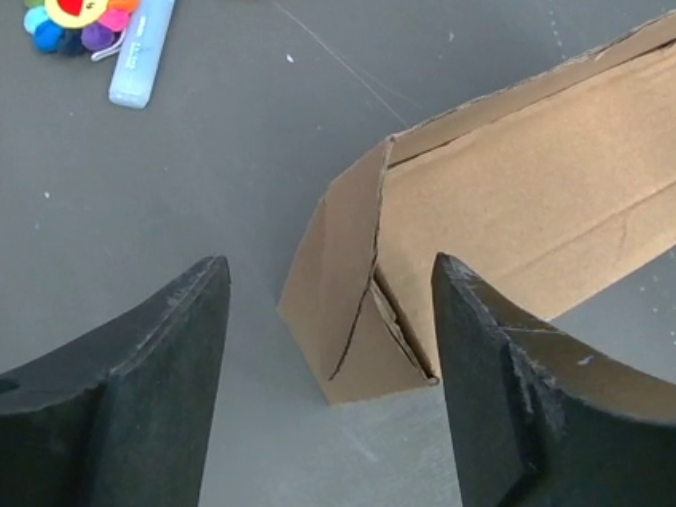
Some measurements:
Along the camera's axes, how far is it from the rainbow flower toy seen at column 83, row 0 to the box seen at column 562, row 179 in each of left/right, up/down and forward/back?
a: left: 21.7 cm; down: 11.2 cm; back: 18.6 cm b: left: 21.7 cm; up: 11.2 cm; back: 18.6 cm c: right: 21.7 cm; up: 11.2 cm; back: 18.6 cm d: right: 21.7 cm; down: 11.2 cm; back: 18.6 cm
d: right: 21.7 cm; down: 11.2 cm; back: 18.6 cm
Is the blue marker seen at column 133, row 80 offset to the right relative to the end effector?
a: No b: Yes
a: No
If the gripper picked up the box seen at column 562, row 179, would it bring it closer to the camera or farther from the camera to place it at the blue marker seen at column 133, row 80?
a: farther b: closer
a: farther
